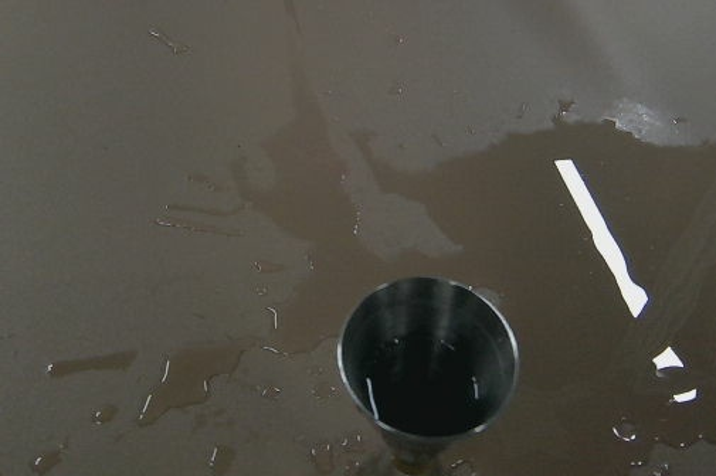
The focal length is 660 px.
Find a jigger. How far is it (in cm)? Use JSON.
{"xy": [428, 353], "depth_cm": 19.7}
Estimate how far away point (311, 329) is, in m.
0.305
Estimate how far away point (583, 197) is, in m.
0.365
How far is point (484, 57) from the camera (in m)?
0.455
